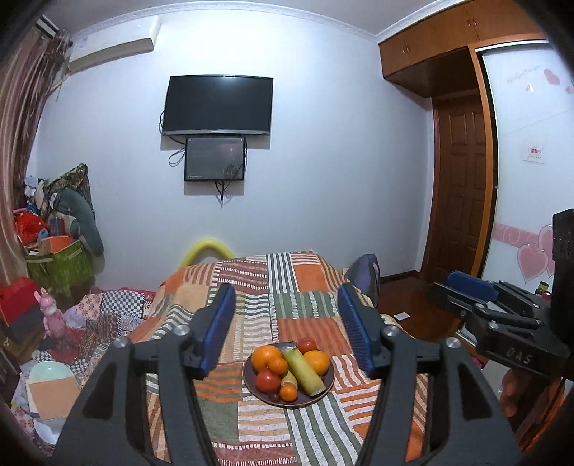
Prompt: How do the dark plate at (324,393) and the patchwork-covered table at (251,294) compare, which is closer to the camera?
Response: The dark plate.

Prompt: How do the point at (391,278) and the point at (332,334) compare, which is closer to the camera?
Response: The point at (332,334).

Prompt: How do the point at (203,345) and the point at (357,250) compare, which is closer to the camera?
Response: The point at (203,345).

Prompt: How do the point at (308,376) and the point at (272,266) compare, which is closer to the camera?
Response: The point at (308,376).

